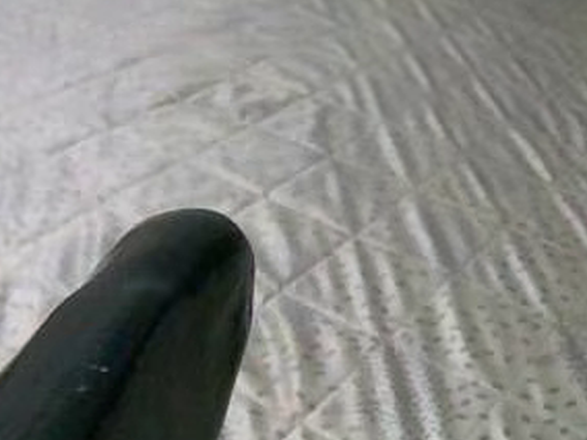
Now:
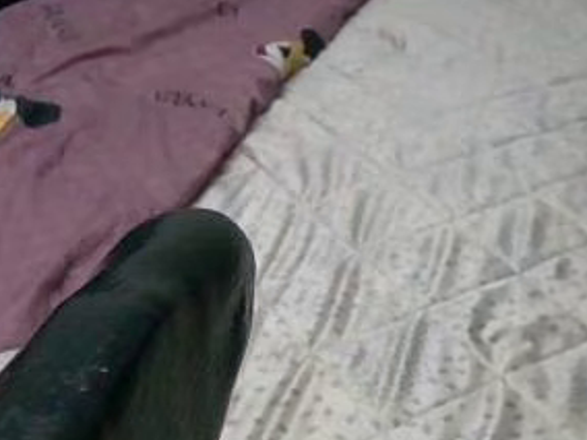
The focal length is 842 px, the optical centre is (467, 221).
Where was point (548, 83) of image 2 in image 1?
[113, 67]
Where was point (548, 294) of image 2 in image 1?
hidden
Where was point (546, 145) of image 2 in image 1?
[115, 143]
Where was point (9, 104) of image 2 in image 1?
out of view
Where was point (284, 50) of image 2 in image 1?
out of view
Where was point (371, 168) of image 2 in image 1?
out of view
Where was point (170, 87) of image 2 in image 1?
out of view
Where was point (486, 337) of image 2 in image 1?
hidden
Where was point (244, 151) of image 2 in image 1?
out of view
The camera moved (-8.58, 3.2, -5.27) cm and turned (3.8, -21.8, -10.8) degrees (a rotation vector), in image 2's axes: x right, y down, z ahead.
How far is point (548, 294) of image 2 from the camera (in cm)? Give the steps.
In image 1: hidden, so can't triangulate
Depth by eye ≈ 68.0 cm
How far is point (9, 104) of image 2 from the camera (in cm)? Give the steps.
In image 1: out of view, so can't triangulate
Depth by eye ≈ 86.6 cm
